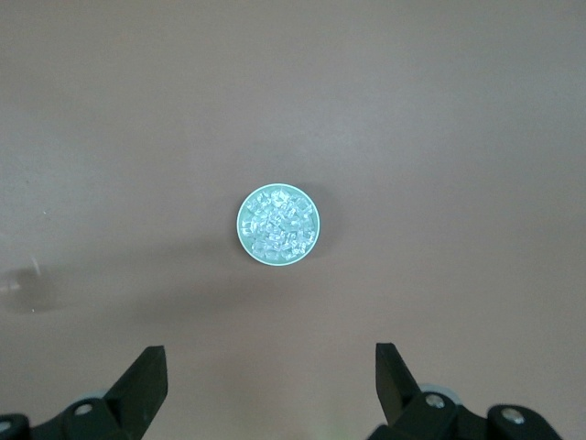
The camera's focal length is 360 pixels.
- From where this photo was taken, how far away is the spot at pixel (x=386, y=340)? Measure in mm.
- Approx. 658 mm.
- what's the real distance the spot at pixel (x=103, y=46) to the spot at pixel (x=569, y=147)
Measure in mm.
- Approx. 826 mm.
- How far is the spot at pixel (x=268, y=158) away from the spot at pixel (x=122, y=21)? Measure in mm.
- Approx. 330 mm.
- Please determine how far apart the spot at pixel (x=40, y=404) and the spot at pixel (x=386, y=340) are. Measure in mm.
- Approx. 657 mm.
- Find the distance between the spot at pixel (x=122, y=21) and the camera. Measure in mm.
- Approx. 583 mm.
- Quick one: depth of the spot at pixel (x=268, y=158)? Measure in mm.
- Approx. 615 mm.
